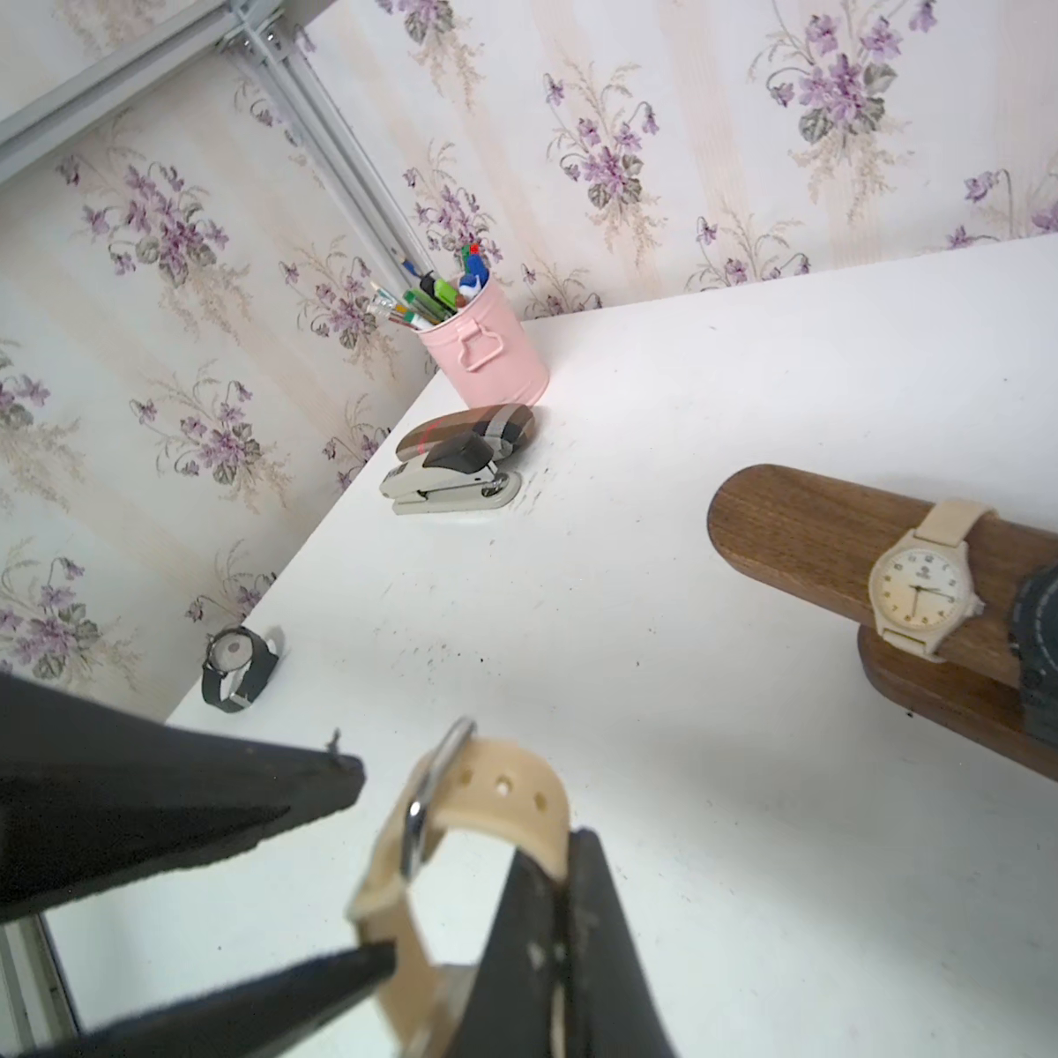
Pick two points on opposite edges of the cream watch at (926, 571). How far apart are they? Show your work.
Real size ≈ 5.0 cm
Edges: (921, 658), (930, 509)
Size in the image = √((930 − 921)² + (658 − 509)²) = 149 px
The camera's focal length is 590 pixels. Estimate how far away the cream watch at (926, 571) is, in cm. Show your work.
Depth = focal length × real size / size in the image = 590 × 5.0 / 149 = 19.8 cm
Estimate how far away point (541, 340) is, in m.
0.69
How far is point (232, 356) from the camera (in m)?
0.66
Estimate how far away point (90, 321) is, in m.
0.56
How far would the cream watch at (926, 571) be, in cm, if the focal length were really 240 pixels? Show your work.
Depth = focal length × real size / size in the image = 240 × 5.0 / 149 = 8.1 cm
